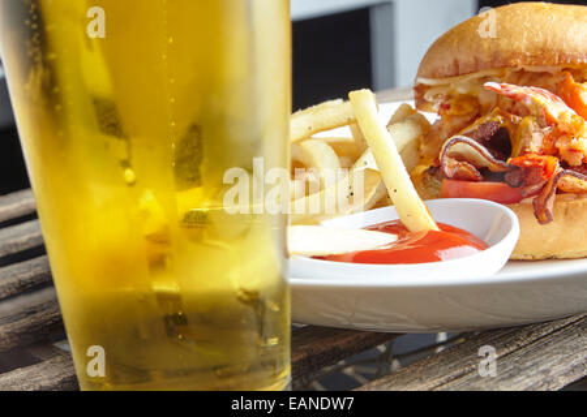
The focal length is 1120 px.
[request] What's the depth of the point at (155, 80) in this frame? Use a full sentence.
[reply] The point at (155, 80) has a depth from the camera of 0.393 m.
[request] Estimate the real-world distance between the point at (155, 80) and the french fry at pixel (390, 164). Use a full sentence.
[reply] As the crow flies, the point at (155, 80) to the french fry at pixel (390, 164) is 0.191 m.
[request] Can you measure the point at (47, 46) to the tomato slice at pixel (481, 190)? Use a full sentence.
[reply] The estimated distance from the tomato slice at pixel (481, 190) to the point at (47, 46) is 0.291 m.
[request] depth of the french fry at pixel (390, 164)
Use a full sentence.
[reply] From where the picture was taken, the french fry at pixel (390, 164) is about 0.556 m away.
